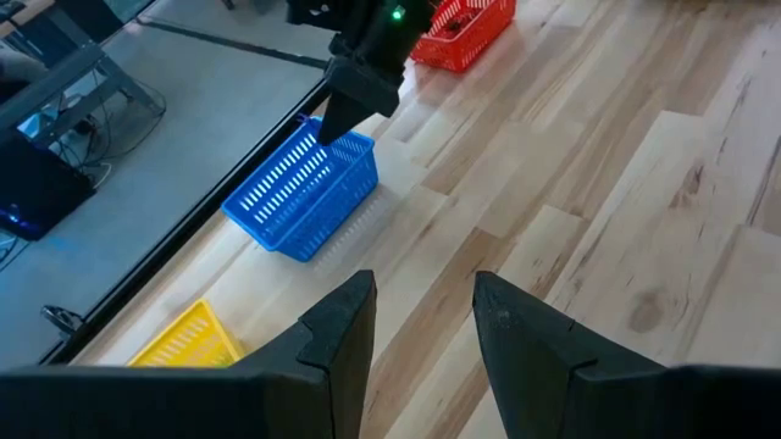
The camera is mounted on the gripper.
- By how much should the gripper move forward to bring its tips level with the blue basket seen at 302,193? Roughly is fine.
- approximately 0.37 metres
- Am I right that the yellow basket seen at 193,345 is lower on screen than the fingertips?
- yes
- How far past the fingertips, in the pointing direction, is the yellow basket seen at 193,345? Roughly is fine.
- approximately 0.21 metres
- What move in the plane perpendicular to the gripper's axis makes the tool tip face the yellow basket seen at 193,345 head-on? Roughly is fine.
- left: 0.20 metres, then down: 0.18 metres
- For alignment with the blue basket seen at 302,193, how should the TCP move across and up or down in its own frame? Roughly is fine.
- left: 0.12 metres, then down: 0.08 metres
